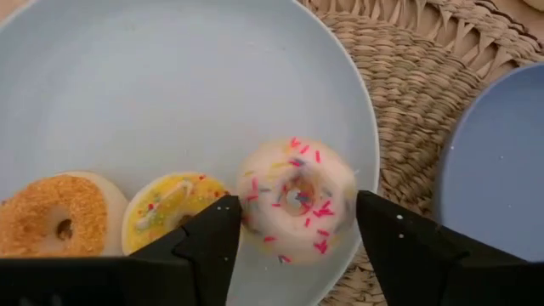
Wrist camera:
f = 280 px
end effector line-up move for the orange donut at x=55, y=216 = 0.093 m to the left / 0.002 m down
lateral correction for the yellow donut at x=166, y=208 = left
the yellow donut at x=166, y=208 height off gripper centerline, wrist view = 0.002 m down
